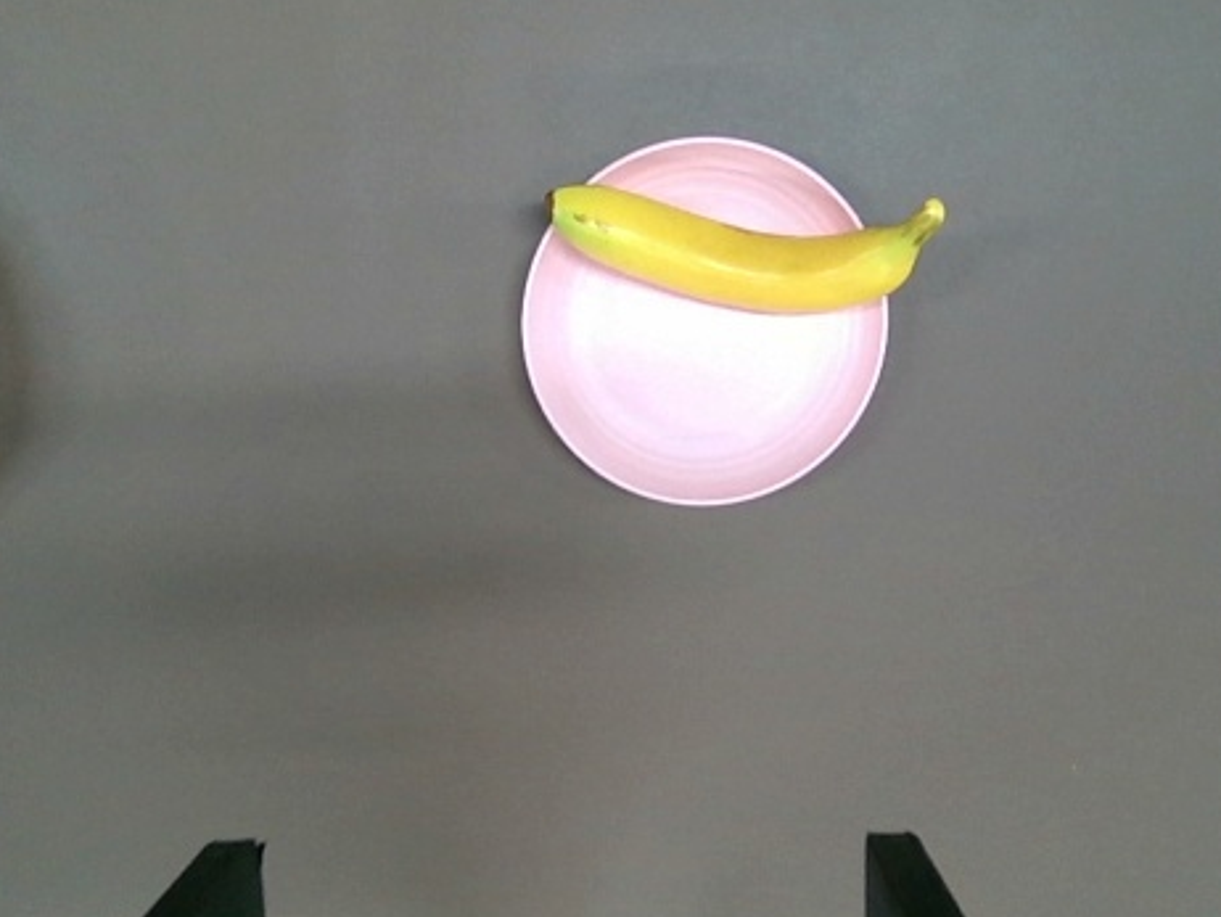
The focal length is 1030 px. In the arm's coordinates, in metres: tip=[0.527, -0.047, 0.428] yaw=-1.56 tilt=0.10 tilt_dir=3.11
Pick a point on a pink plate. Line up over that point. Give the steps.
Pink plate: at (693, 400)
Where the gripper would land: (608, 429)
Error right in the picture ≈ 0.048 m
Error up in the picture ≈ 0.015 m
Picture right, in the arm's axes = (cos(yaw), sin(yaw)) = (cos(-1.56), sin(-1.56)) = (0.011, -1.000)
Picture up, in the arm's axes = (-sin(yaw), cos(yaw)) = (1.000, 0.011)
Move = error right * picture right + error up * picture up = 0.048 * (0.011, -1.000) + 0.015 * (1.000, 0.011) = (0.016, -0.048) m
Goal = tip + move = (0.527, -0.047) + (0.016, -0.048) = (0.543, -0.095) m
Distance to move = sqrt(0.016^2 + (-0.048)^2) = 0.051 m
Lined up already (within 0.02 m)? 0.051 >= 0.02, so no
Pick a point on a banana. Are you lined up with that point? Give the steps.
Banana: at (646, 239)
Where the gripper would land: (608, 429)
Error right in the picture ≈ 0.021 m
Error up in the picture ≈ 0.103 m
Picture right, in the arm's axes = (cos(yaw), sin(yaw)) = (cos(-1.56), sin(-1.56)) = (0.011, -1.000)
Picture up, in the arm's axes = (-sin(yaw), cos(yaw)) = (1.000, 0.011)
Move = error right * picture right + error up * picture up = 0.021 * (0.011, -1.000) + 0.103 * (1.000, 0.011) = (0.103, -0.020) m
Goal = tip + move = (0.527, -0.047) + (0.103, -0.020) = (0.630, -0.067) m
Distance to move = sqrt(0.103^2 + (-0.020)^2) = 0.105 m
Lined up (within 0.02 m)? 0.105 >= 0.02, so no
